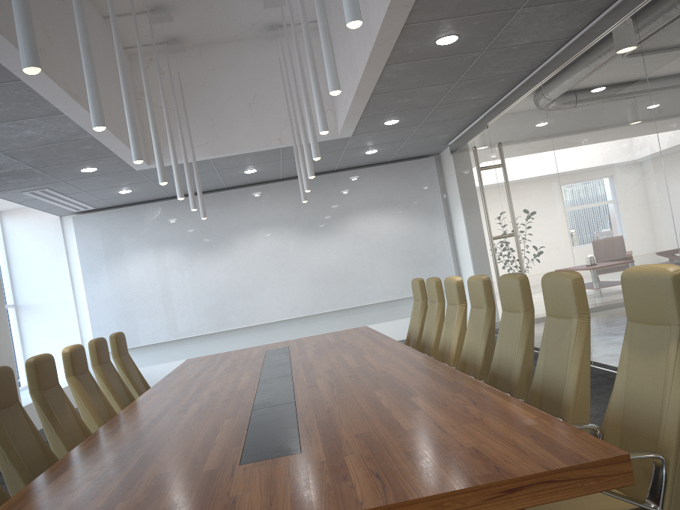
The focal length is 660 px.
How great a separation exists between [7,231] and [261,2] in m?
6.72

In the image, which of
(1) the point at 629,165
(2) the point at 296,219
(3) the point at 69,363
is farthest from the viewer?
(2) the point at 296,219

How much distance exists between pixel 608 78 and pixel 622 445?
4.16 metres

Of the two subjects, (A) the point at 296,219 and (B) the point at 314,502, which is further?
(A) the point at 296,219

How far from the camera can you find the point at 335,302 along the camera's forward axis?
39.6 ft

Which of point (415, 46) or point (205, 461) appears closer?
point (205, 461)

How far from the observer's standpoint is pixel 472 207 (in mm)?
10930

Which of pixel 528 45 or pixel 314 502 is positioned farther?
pixel 528 45

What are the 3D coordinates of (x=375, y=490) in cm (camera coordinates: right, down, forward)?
(12, 76, 214)

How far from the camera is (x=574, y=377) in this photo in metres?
3.51

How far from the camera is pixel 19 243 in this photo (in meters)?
11.8

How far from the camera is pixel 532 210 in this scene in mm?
8471

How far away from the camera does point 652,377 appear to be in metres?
2.90

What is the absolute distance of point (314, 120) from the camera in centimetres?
915

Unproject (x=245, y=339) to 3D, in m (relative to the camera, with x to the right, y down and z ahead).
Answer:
(-1.73, 1.54, 12.09)

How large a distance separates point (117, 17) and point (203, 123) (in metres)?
1.75

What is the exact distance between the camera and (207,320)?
11849 millimetres

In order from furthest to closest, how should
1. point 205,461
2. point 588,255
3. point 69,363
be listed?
1. point 588,255
2. point 69,363
3. point 205,461

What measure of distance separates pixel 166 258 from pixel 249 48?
14.4 ft

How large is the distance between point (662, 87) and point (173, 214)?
8.58 m

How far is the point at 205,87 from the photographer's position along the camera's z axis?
9044mm

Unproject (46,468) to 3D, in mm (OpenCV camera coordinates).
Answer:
(-1922, 1396, 4324)

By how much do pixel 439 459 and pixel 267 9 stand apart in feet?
23.4
